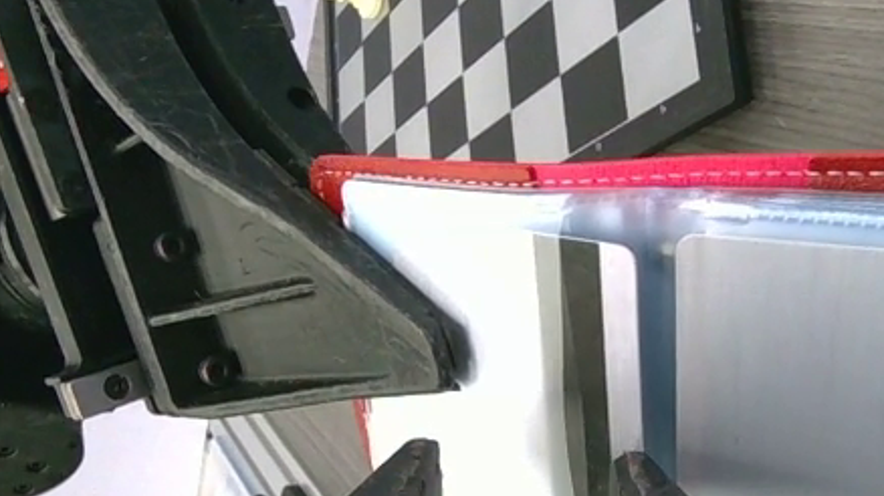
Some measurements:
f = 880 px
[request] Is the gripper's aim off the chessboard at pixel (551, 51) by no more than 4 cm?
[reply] No.
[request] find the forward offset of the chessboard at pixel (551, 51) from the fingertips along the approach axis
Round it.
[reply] Approx. 25 cm.
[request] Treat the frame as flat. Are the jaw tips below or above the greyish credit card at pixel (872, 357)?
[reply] Below.
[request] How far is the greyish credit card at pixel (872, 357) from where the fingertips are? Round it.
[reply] Approx. 6 cm.
